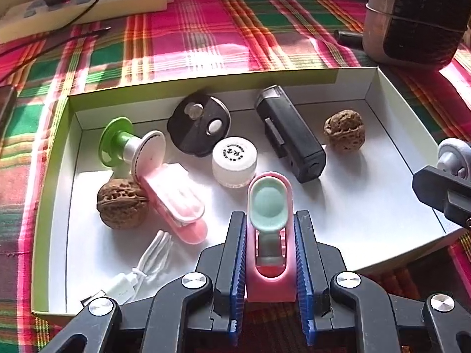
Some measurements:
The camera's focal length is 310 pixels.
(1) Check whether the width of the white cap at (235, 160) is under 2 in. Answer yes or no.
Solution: Yes.
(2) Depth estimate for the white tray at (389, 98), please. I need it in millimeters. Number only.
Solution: 224
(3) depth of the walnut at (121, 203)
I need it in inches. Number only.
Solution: 5.7
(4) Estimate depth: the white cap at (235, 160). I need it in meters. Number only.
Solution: 0.177
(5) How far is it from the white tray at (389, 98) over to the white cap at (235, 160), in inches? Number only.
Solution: 5.1
